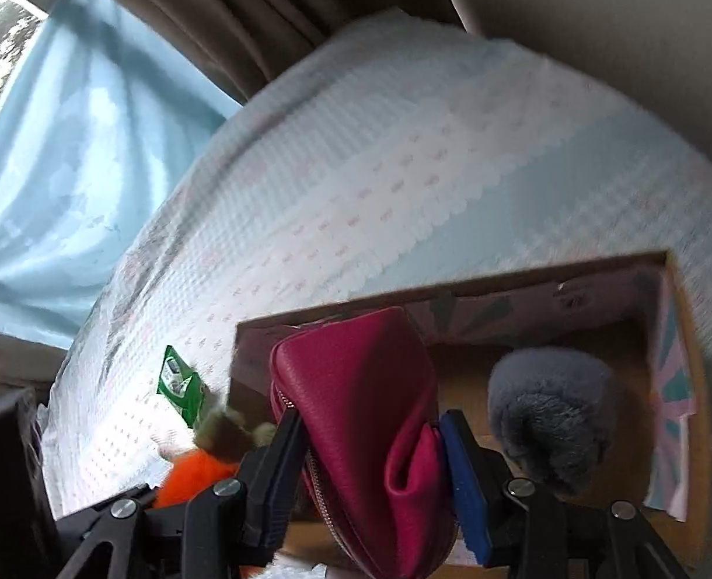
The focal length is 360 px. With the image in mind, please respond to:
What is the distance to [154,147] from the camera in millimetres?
812

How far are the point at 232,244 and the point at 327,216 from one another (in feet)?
0.573

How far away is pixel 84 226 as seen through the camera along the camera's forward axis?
33.19 inches

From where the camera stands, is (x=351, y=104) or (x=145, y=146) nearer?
(x=351, y=104)

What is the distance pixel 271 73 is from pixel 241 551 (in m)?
0.798

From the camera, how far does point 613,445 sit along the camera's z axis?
17.7 centimetres

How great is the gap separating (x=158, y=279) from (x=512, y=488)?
2.256ft

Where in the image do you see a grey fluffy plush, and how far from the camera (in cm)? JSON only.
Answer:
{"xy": [551, 414], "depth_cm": 15.9}

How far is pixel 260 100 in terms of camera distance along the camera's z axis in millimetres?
584

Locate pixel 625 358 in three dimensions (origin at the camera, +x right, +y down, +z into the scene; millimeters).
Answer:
(186, 43, 194)

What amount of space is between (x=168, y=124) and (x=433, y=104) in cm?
73.5

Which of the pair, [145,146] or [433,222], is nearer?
[433,222]

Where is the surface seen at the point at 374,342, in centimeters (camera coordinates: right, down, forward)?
(0.7, 2.0, 13.3)

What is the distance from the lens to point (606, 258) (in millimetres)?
153

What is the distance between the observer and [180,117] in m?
0.792

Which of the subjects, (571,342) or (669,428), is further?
(571,342)

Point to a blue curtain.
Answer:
(66, 162)

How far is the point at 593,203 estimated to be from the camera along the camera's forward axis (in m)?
0.258

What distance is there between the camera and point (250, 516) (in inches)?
2.68

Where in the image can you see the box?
(680, 303)

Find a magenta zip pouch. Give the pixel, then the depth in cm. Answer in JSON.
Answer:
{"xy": [370, 431], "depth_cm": 11.1}
